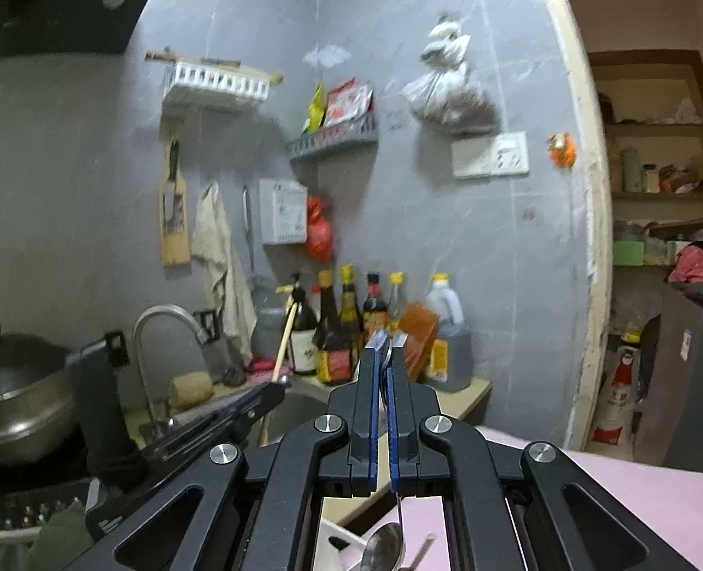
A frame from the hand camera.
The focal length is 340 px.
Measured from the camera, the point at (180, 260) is 70.1 cm away.
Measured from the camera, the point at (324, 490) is 6.8 cm away.
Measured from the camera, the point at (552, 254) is 58.0 cm away.
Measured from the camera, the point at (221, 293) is 74.7 cm away.
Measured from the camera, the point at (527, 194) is 59.3 cm away.
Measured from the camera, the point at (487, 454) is 6.5 cm away.
